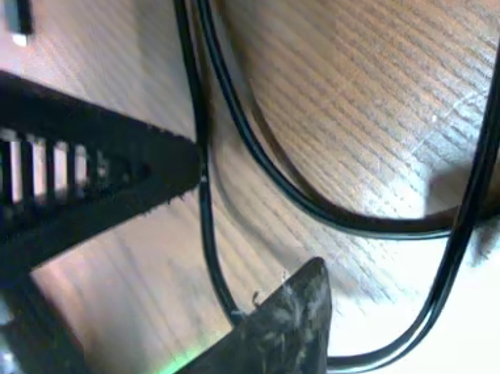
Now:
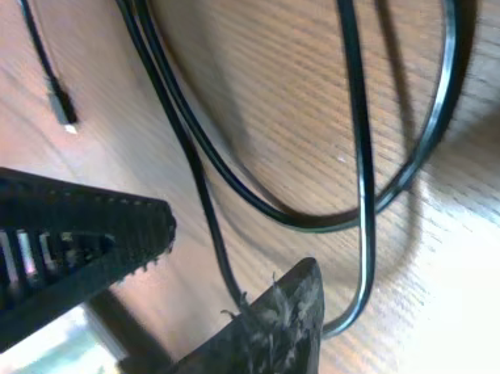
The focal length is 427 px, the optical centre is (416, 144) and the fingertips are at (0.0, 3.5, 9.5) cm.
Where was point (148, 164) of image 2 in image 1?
[126, 105]
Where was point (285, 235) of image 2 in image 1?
[305, 228]
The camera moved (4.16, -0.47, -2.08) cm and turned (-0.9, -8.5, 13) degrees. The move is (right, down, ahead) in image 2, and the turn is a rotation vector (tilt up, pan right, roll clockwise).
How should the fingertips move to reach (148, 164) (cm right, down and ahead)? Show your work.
In image 1: (126, 105)
Lens distortion: small
With the camera's turn undone = (126, 105) rotated by (0.9, 8.5, -13) degrees = (208, 156)
Parallax in x = 208 - 148 = 60 px
Pixels from centre = 208 - 416 = -208 px
Depth = (focal length * move right - pixels from centre * move ahead) / parallax = (427 * 4.16 - (-208) * (-2.08)) / 60 = (1776.32 - 432.64) / 60 = 1343.68 / 60 = 22.4 cm
Right of the camera = (x - centre x) * depth / focal length = (148 - 416) * 22.4 / 427 = -14.1 cm
Down from the camera = (y - centre y) * depth / focal length = (164 - 144) * 22.4 / 427 = 1.0 cm
Offset = (right, down, depth) - fingertips = (-14.1, 1.0, 22.4) - (0.0, 3.5, 9.5) = (-14.1, -2.5, 12.9) cm
If I closed now, would that point be between the fingertips? no
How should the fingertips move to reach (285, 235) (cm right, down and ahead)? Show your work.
In image 1: (305, 228)
Lens distortion: small
With the camera's turn undone = (305, 228) rotated by (0.9, 8.5, -13) degrees = (390, 234)
Parallax in x = 390 - 285 = 105 px
Pixels from centre = 390 - 416 = -26 px
Depth = (focal length * move right - pixels from centre * move ahead) / parallax = (427 * 4.16 - (-26) * (-2.08)) / 105 = (1776.32 - 54.08) / 105 = 1722.24 / 105 = 16.4 cm
Right of the camera = (x - centre x) * depth / focal length = (285 - 416) * 16.4 / 427 = -5.0 cm
Down from the camera = (y - centre y) * depth / focal length = (235 - 144) * 16.4 / 427 = 3.5 cm
Offset = (right, down, depth) - fingertips = (-5.0, 3.5, 16.4) - (0.0, 3.5, 9.5) = (-5.0, 0.0, 6.9) cm
If I closed now, would that point be between the fingertips? no
